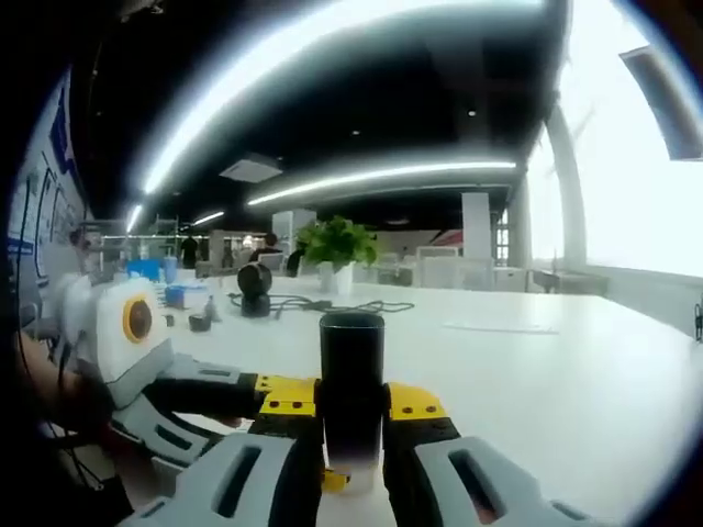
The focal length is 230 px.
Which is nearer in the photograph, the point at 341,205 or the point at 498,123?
the point at 498,123

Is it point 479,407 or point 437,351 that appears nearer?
point 479,407

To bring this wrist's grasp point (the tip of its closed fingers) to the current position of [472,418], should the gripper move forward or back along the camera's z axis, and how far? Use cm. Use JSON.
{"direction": "forward", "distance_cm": 5.0}

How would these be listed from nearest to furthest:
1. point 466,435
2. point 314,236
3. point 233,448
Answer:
1. point 233,448
2. point 466,435
3. point 314,236

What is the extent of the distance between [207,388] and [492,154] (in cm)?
399.9

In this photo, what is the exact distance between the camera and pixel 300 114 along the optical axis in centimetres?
220.6

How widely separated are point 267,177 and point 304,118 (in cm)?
160.3

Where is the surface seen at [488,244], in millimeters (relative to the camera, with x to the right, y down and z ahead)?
(2498, -504, 4125)

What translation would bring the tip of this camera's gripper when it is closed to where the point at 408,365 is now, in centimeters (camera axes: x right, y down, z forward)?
(5.5, 8.4, 18.6)

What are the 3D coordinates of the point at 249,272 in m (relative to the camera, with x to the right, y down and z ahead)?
(-0.280, 0.008, 0.531)

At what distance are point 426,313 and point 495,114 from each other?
277.8cm

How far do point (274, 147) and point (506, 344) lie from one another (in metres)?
3.514

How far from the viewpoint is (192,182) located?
10.947ft

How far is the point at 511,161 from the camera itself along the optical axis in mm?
2902

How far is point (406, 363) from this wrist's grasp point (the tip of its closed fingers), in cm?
21.3

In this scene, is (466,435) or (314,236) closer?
(466,435)

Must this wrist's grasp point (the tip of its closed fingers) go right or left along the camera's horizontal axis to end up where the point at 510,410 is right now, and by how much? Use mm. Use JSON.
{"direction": "right", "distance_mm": 145}

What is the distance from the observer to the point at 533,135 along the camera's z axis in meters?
2.050

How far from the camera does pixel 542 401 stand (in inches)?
6.74

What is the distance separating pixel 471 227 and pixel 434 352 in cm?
449.1

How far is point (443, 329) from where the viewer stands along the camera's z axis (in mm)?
457

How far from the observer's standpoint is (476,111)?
1.991 meters

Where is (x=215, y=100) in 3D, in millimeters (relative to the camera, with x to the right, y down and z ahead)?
(-1542, -1783, 1581)

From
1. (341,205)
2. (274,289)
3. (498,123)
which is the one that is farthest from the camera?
(341,205)

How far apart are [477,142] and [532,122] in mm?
931

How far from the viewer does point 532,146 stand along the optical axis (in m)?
2.253

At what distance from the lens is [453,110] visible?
2064 millimetres
